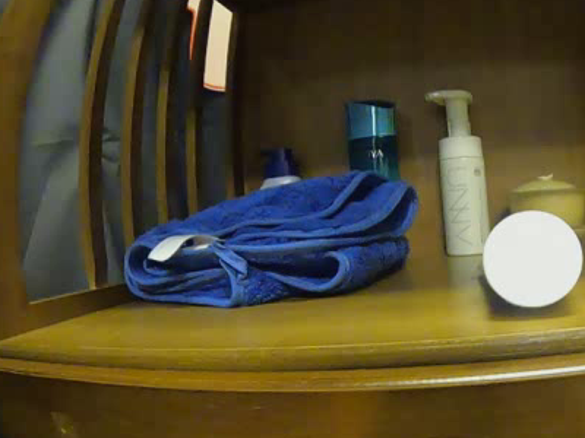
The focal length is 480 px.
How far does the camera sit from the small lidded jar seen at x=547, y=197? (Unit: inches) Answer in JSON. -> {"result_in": 16.9}
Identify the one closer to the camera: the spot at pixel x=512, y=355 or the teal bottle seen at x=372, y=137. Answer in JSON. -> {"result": "spot at pixel x=512, y=355"}
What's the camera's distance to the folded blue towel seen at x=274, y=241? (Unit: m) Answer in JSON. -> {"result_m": 0.313}
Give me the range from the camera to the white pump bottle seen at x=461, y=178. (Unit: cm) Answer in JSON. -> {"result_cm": 49.5}
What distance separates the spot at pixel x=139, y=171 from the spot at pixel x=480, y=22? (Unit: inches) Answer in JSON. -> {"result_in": 17.3}
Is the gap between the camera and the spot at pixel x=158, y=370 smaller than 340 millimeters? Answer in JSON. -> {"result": true}
